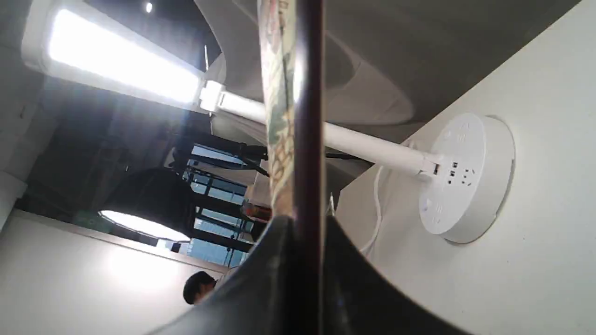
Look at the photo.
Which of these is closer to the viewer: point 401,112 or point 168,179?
Point 401,112 is closest.
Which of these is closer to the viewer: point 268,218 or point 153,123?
Point 268,218 is closest.
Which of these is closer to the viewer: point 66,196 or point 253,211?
Point 253,211 is closest.
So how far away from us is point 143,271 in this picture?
Roughly 13.8 ft.
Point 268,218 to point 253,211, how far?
Around 0.4 ft.
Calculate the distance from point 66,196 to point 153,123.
About 4.1 ft apart.
